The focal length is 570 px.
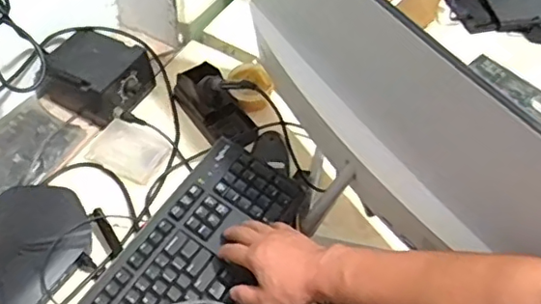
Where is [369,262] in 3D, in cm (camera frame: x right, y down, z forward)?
(8.8, 10.1, 54.5)

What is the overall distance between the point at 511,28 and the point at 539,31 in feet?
0.143

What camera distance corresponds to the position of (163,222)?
72.5cm

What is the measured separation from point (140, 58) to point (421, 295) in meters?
0.553

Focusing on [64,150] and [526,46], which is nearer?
[64,150]

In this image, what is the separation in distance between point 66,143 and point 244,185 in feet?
0.912

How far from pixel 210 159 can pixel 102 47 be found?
0.259 meters

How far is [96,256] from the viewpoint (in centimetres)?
74.4

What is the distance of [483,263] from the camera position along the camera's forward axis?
1.537 ft

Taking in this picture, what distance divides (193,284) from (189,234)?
66 millimetres

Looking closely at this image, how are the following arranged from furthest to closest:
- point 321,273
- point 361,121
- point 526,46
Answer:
point 526,46
point 361,121
point 321,273

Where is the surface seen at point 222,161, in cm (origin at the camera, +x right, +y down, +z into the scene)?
(-7.0, 1.3, 78.3)

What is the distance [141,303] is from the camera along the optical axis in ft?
2.190

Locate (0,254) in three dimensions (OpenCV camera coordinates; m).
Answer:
(-0.347, 0.132, 0.693)

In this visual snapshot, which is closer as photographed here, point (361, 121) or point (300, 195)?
point (361, 121)

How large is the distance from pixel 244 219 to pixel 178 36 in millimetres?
390

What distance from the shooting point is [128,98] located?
2.782ft

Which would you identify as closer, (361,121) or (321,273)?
(321,273)

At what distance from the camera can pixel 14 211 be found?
72.9 cm

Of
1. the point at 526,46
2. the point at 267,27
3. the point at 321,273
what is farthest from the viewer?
the point at 526,46

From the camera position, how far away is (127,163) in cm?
81.4

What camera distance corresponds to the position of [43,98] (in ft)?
2.903

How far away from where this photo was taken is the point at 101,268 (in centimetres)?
72.7
